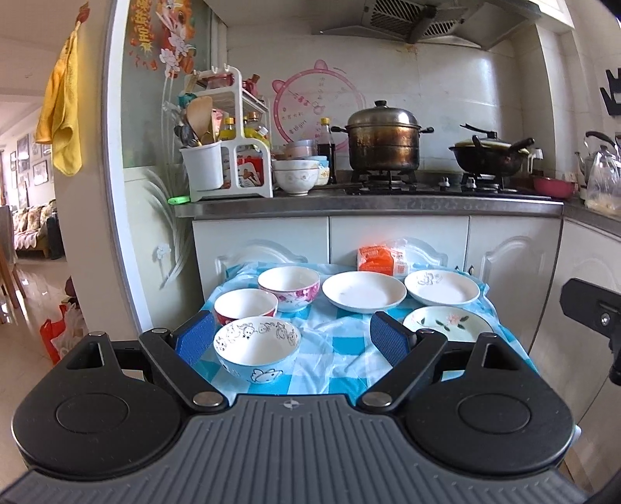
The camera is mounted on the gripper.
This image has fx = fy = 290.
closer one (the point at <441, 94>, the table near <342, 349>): table near <342, 349>
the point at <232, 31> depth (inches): 43.9
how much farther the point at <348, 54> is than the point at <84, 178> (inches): 21.2
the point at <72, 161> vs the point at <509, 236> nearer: point at <72, 161>
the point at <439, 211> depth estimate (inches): 28.2
